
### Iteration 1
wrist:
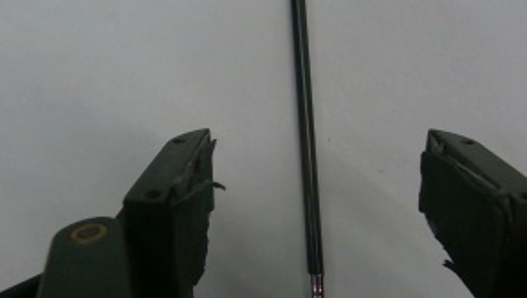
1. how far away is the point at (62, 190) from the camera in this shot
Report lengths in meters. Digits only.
0.156

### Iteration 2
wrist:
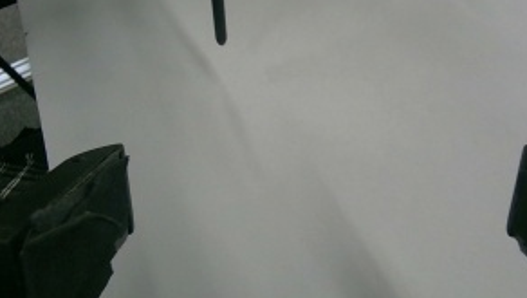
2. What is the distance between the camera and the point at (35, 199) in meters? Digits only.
0.067
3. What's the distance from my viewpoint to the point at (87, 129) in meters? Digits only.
0.231
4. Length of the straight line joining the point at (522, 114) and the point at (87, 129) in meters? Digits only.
0.236
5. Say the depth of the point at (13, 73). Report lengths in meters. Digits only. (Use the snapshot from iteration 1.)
0.161
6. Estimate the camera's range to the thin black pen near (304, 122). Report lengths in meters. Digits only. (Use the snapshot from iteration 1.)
0.152
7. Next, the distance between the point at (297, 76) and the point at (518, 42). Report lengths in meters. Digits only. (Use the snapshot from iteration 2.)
0.126
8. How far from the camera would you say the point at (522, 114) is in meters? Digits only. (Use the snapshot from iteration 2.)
0.191
